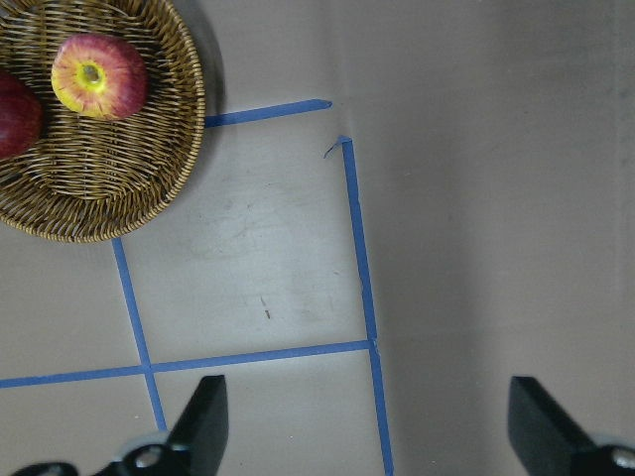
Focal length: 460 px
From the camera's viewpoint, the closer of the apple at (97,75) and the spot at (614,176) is the apple at (97,75).
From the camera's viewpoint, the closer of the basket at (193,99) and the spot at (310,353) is the basket at (193,99).
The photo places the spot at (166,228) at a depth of 441 millimeters.
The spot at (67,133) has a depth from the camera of 420 millimeters.
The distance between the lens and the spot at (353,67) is 402 millimeters.
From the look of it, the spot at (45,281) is 459 millimeters from the camera.
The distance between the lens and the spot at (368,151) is 416 millimeters.
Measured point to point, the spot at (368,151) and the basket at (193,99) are 157 millimeters apart.
